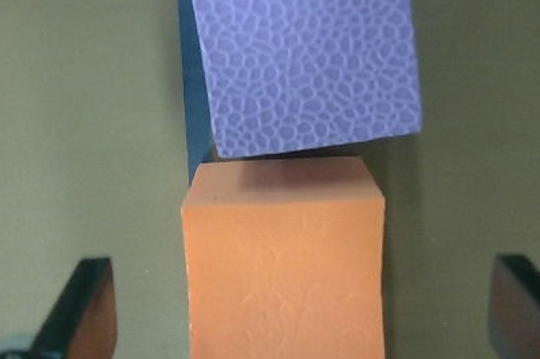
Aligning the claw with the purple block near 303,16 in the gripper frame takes 0.1 cm to the right and 6.3 cm up.
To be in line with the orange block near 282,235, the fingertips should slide 0.4 cm to the left.
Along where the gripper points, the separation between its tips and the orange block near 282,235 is 2.8 cm.
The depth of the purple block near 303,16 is 17.4 cm.
